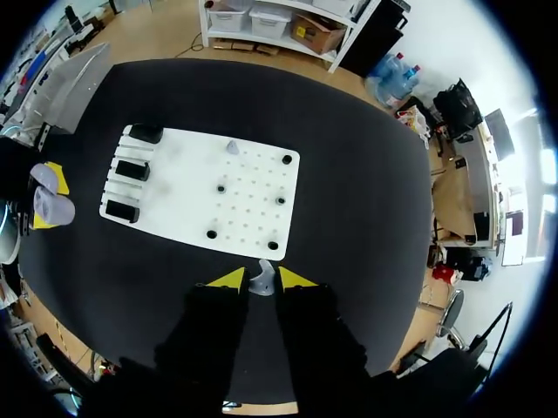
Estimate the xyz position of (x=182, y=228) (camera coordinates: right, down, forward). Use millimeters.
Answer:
(-113, 34, 225)

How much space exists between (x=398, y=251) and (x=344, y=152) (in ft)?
0.717

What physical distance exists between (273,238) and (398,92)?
1737 millimetres

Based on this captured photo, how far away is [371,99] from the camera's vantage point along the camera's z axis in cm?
130.8

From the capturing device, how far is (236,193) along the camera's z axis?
24.3cm

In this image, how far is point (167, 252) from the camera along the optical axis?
223mm

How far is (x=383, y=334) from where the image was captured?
257 millimetres

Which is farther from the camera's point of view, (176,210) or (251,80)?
(251,80)

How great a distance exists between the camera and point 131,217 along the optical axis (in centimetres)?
18.2

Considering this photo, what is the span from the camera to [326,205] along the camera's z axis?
0.269m

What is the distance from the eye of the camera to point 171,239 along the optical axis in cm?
22.5

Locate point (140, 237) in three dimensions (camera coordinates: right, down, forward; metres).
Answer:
(-0.184, 0.050, 0.218)

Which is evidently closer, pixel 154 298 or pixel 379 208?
pixel 154 298

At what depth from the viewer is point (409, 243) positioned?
11.54 inches

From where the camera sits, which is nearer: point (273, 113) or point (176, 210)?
point (176, 210)

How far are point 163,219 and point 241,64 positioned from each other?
316 millimetres

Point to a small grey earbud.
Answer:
[261, 281]

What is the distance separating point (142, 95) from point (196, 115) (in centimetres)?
14.0

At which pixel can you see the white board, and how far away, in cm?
(249, 178), 24.9 cm
